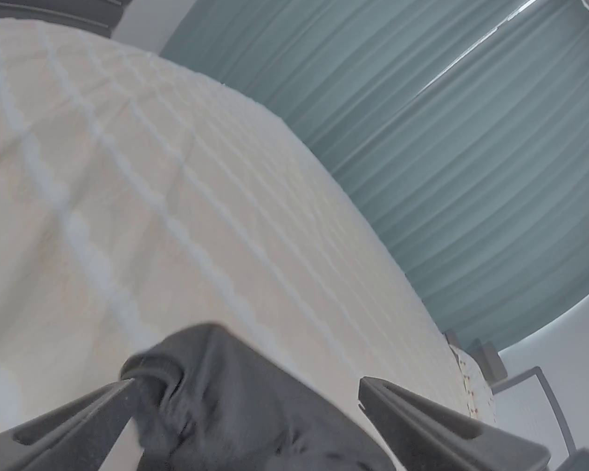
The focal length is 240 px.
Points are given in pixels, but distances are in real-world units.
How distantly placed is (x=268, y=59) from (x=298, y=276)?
159.7 centimetres

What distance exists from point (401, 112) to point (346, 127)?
0.317m

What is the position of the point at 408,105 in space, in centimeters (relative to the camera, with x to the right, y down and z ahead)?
(64.2, -71.6, 123.3)

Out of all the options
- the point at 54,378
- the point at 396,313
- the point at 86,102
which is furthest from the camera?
the point at 396,313

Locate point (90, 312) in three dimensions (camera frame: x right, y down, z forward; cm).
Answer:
(-10.0, 3.7, 8.9)

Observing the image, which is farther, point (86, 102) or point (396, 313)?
point (396, 313)

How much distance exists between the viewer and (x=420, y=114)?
1229 mm

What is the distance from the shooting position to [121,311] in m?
0.103

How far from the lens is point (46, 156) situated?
11.0 centimetres

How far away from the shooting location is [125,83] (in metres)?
0.251

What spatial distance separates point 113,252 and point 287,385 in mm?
151

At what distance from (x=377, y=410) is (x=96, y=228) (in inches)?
6.88

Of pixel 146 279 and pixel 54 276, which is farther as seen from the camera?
pixel 146 279

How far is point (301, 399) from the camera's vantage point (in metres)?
0.160

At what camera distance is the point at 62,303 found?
79 millimetres

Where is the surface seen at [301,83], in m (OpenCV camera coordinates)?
(0.069, -0.915, 1.358)

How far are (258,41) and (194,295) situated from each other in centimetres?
177.9

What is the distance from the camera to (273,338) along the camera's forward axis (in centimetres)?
18.4

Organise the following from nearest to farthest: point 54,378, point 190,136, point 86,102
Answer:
1. point 54,378
2. point 86,102
3. point 190,136

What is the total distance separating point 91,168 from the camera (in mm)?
138

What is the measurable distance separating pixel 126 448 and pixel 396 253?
1533 mm

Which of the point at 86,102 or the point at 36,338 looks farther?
the point at 86,102

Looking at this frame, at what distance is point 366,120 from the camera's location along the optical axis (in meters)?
1.319
